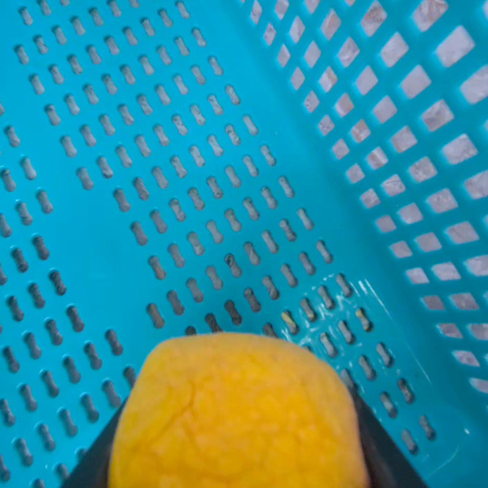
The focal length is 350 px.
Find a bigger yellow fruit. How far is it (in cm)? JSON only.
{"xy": [238, 438], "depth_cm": 6.2}
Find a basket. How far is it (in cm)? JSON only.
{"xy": [372, 136], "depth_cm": 11.8}
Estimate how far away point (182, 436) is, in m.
0.063
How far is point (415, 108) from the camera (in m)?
0.099
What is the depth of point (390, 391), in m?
0.139
